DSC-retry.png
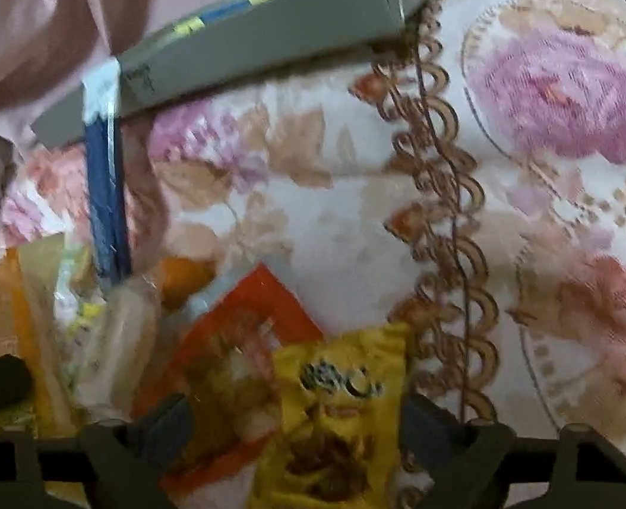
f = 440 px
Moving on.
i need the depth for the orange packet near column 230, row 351 221mm
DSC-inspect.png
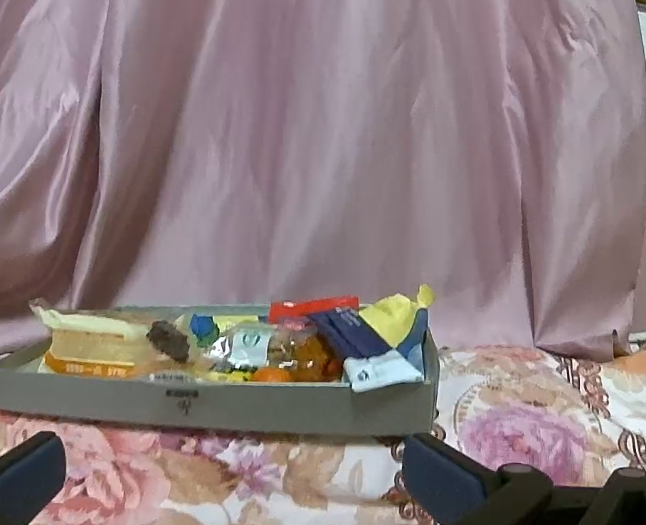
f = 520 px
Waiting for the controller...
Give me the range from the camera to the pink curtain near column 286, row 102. 644mm
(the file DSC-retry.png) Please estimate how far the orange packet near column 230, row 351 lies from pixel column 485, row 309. 128mm
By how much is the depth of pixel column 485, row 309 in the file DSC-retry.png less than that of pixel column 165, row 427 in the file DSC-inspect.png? 175mm
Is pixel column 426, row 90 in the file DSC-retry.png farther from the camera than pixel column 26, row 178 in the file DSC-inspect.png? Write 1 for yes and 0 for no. 0
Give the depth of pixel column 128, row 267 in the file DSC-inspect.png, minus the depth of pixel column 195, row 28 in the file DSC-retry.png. 463mm
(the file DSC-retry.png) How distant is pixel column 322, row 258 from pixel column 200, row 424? 108mm
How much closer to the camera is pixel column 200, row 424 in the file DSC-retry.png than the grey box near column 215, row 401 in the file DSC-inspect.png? 129mm
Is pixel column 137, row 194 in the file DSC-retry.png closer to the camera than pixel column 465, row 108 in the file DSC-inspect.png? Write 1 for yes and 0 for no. 1
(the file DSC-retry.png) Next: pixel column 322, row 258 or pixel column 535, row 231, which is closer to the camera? pixel column 535, row 231
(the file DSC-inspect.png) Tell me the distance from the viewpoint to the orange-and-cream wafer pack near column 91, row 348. 395mm
